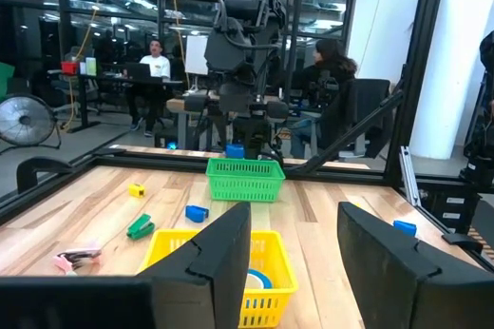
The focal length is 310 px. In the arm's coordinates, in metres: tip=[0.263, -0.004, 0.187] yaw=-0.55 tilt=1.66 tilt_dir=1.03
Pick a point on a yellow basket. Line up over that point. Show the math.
Yellow basket: at (264, 301)
Spot straight below the gripper: below the image
Error right in the image ≈ 0.000 m
Error up in the image ≈ 0.149 m
Image right, in the arm's axes = (cos(yaw), sin(yaw)) = (cos(-0.55), sin(-0.55)) = (0.853, -0.523)
Image up, in the arm's axes = (-sin(yaw), cos(yaw)) = (0.523, 0.853)
Move = error right × image right + error up × image up = 0.000 × (0.853, -0.523) + 0.149 × (0.523, 0.853) = (0.078, 0.127) m
Goal = tip + move = (0.263, -0.004) + (0.078, 0.127) = (0.341, 0.123) m
Distance to move = √(0.078² + 0.127²) = 0.149 m
Lined up to begin with (within 0.02 m)? 0.149 ≥ 0.02, so no
